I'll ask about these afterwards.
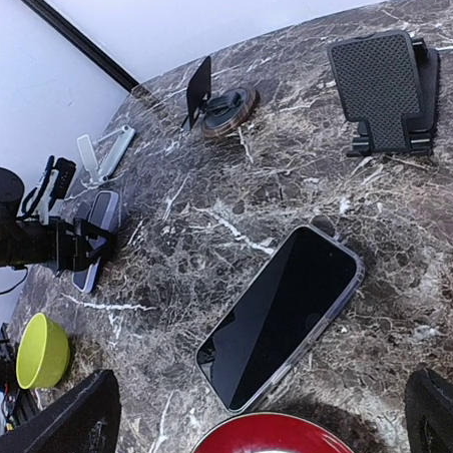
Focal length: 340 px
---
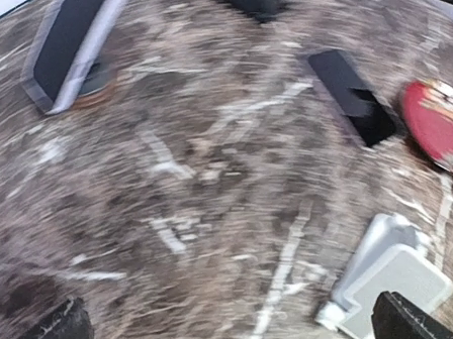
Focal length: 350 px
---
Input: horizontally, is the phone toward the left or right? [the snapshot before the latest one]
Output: Right
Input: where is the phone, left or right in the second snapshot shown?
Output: Left
